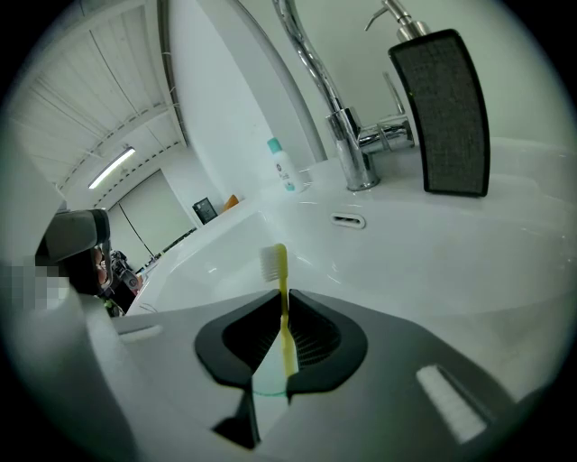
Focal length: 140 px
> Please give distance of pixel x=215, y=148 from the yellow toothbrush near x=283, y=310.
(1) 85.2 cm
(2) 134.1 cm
2
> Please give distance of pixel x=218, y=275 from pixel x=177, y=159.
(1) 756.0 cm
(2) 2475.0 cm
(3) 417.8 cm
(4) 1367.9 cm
3
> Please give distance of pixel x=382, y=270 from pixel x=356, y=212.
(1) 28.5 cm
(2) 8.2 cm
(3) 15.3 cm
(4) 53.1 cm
2
